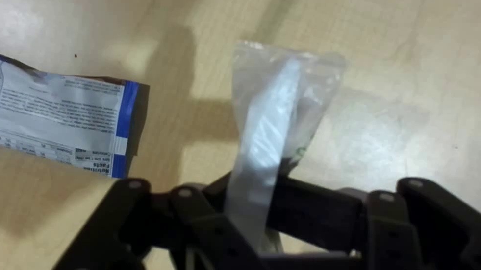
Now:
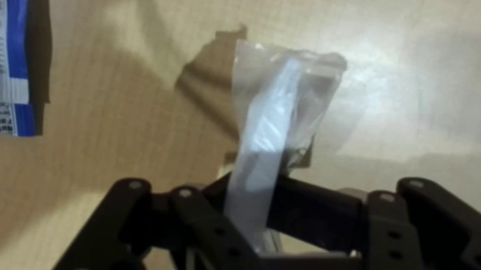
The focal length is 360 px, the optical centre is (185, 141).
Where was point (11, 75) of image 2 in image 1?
[117, 134]
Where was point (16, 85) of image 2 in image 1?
[119, 142]
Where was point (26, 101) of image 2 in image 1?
[123, 153]
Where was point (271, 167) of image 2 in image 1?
moved
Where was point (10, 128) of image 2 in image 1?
[107, 171]
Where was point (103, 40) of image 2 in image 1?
[181, 117]
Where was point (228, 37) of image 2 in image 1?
hidden
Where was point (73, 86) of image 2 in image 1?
[155, 146]
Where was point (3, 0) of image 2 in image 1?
[122, 87]
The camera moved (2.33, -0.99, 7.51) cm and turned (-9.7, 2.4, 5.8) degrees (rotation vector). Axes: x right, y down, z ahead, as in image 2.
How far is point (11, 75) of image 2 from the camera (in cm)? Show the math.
In image 1: (117, 134)
Lens distortion: small
Without the rotation = (117, 134) rotated by (9.7, -2.4, -5.8) degrees = (96, 80)
Parallax in x = 96 - 11 = 85 px
Pixels from centre = 96 - 185 = -89 px
Depth = (focal length × move right - pixels from centre × move ahead) / parallax = (360 × 2.33 - (-89) × 7.51) / 85 = (838.8 - (-668.39)) / 85 = 1507.19 / 85 = 17.7 cm
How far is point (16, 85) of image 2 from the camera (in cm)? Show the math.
In image 1: (119, 142)
Lens distortion: small
Without the rotation = (119, 142) rotated by (9.7, -2.4, -5.8) degrees = (100, 88)
Parallax in x = 100 - 16 = 84 px
Pixels from centre = 100 - 185 = -85 px
Depth = (focal length × move right - pixels from centre × move ahead) / parallax = (360 × 2.33 - (-85) × 7.51) / 84 = (838.8 - (-638.35)) / 84 = 1477.15 / 84 = 17.6 cm
